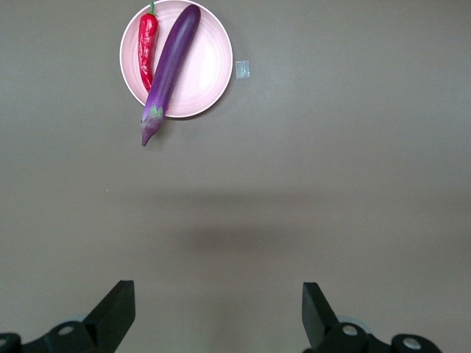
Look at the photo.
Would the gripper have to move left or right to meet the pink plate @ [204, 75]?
left
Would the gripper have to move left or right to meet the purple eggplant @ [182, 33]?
left
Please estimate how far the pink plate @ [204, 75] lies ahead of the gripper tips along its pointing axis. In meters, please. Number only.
0.38
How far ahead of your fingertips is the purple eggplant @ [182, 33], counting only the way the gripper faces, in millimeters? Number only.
340
